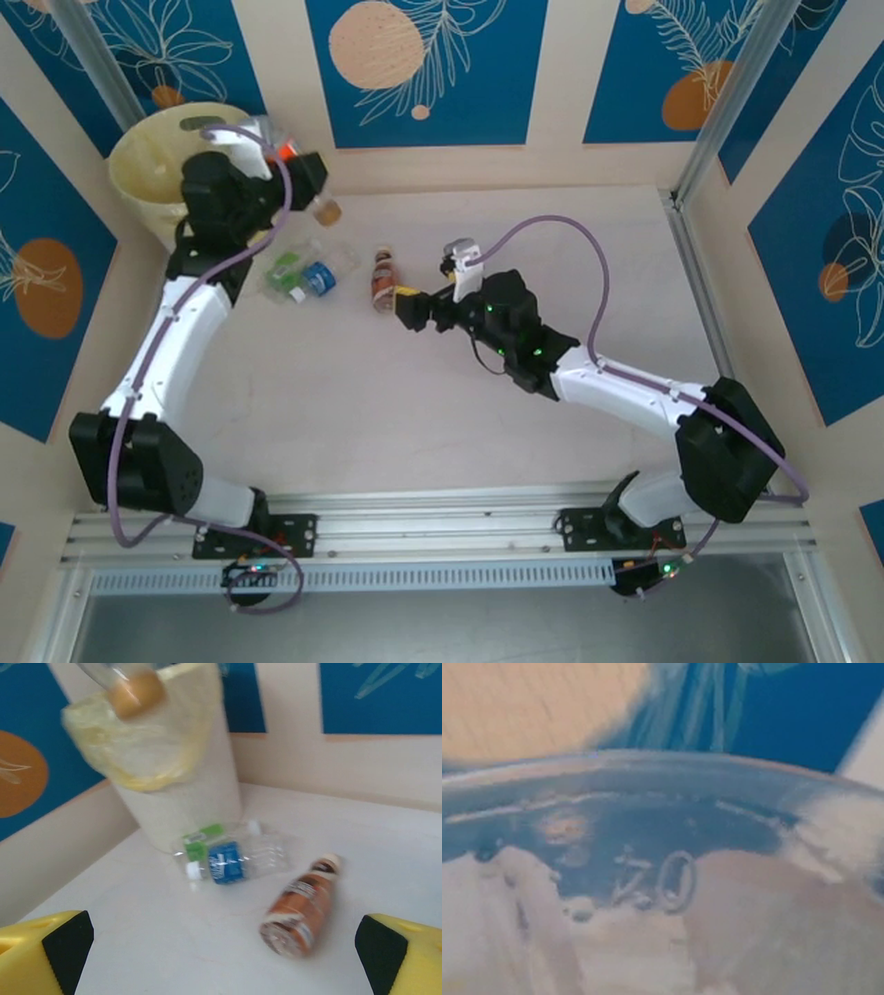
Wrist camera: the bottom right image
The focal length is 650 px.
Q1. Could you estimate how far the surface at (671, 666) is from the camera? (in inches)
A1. approx. 17 in

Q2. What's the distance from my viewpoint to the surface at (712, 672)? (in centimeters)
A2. approx. 45 cm

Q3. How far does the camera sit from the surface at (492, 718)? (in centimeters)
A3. approx. 39 cm

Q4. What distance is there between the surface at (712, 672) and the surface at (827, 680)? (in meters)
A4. approx. 0.10 m

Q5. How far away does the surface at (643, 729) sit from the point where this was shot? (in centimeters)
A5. approx. 45 cm

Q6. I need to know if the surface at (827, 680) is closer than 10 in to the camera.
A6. no

